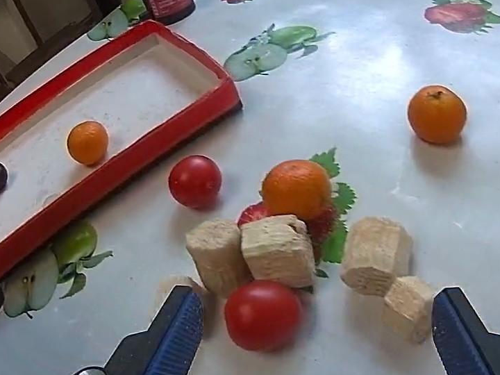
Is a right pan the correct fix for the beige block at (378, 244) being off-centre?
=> yes
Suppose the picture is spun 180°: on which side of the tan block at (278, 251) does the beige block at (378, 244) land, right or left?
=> left
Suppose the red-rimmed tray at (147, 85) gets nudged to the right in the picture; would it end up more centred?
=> yes
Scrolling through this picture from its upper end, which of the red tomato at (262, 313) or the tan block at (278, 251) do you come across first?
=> the tan block
